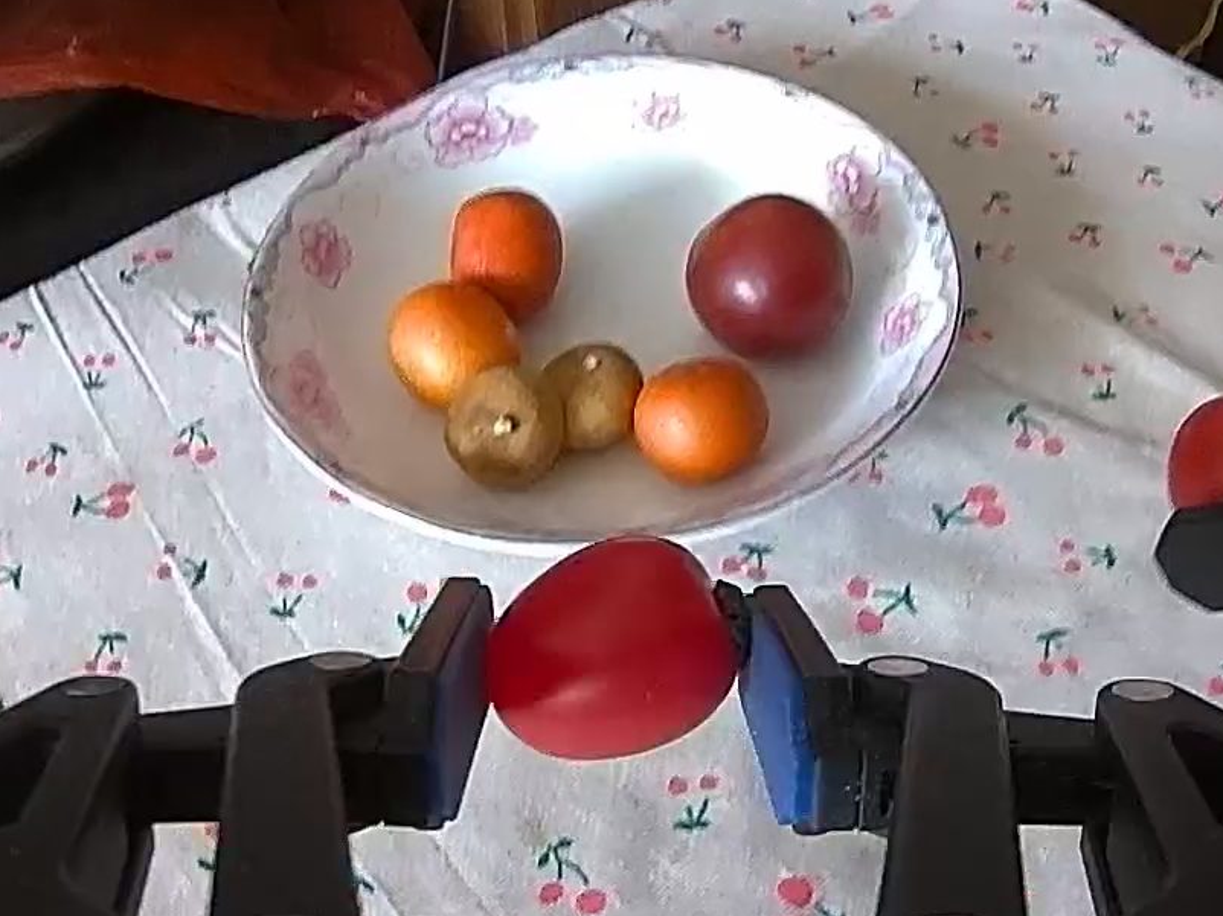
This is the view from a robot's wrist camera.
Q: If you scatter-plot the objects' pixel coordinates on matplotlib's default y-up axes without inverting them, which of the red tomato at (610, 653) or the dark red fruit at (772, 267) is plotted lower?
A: the dark red fruit
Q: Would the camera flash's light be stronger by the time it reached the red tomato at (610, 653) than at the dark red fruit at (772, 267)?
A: yes
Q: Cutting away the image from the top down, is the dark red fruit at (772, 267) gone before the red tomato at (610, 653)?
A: yes
